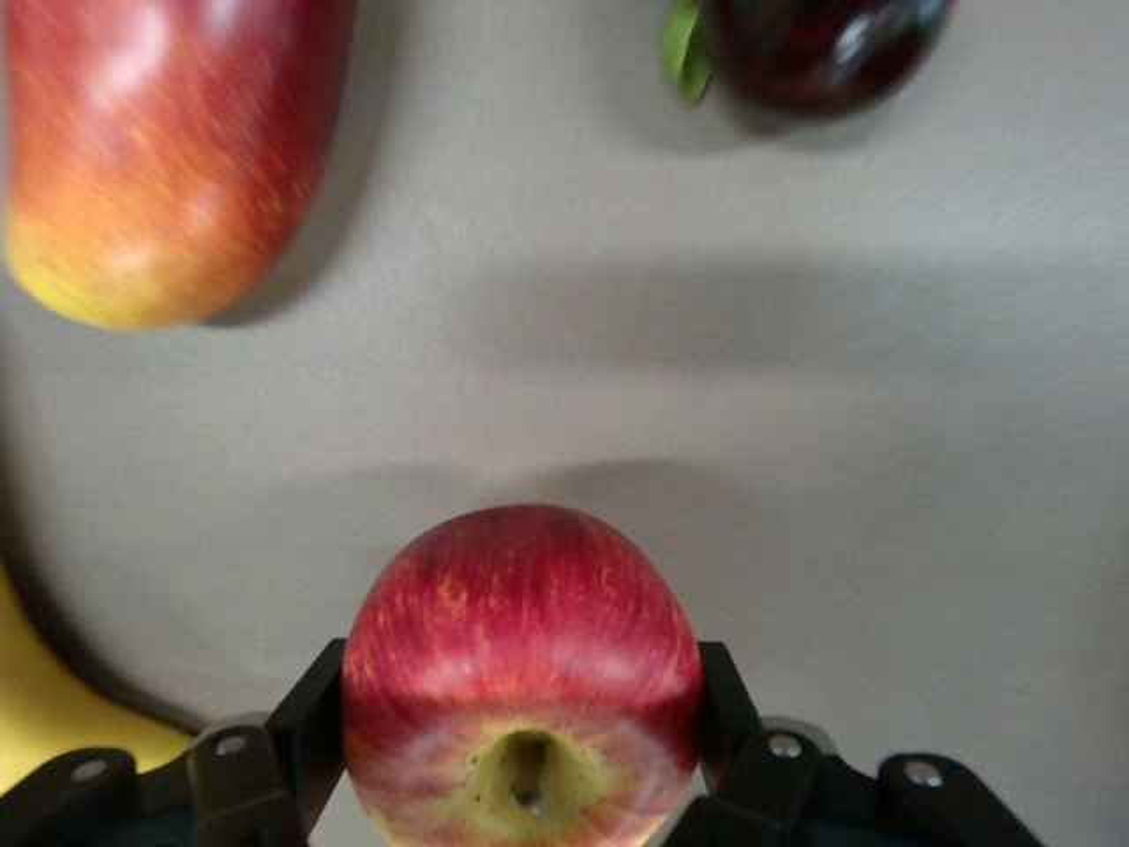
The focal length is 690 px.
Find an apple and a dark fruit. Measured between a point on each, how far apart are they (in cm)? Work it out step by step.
Apple: at (523, 662), depth ≈ 12.6 cm
Dark fruit: at (808, 57), depth ≈ 14.2 cm
Gap in the image plane ≈ 13.5 cm
Depth gap = 14.2 − 12.6 = 1.6 cm
Total distance = √(gap in the image plane² + depth gap²) = √(13.5² + 1.6²) = 13.6 cm
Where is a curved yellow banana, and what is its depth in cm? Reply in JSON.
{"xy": [53, 715], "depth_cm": 19.8}
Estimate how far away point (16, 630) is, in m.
0.201
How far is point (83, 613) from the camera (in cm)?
21.6
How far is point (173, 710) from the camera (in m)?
0.223
